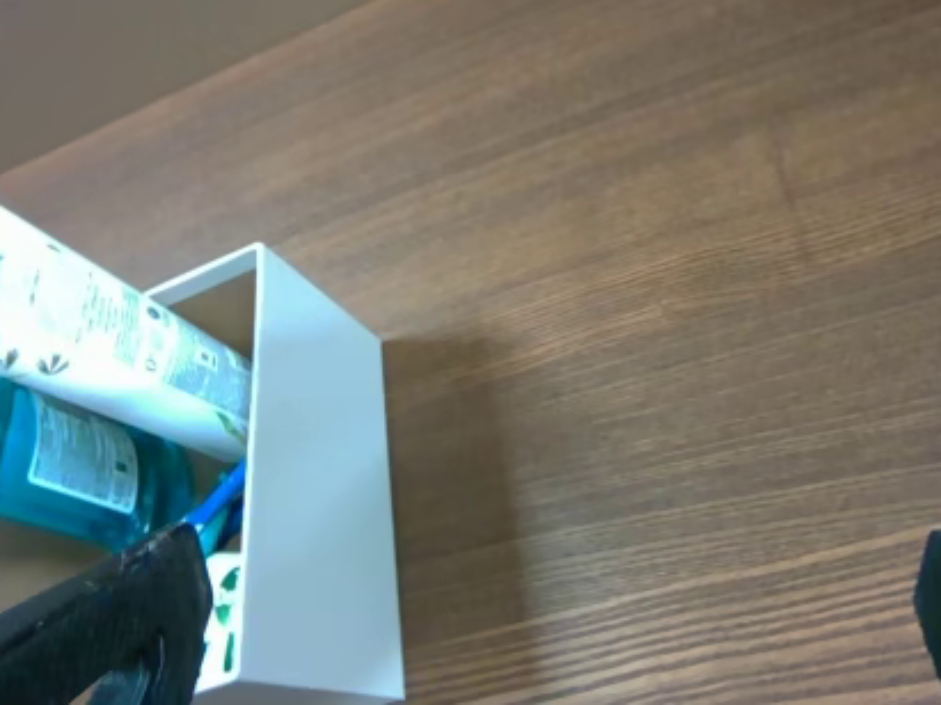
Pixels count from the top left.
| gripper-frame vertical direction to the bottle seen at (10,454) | Down. |
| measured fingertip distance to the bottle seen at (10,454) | 13.0 inches. |
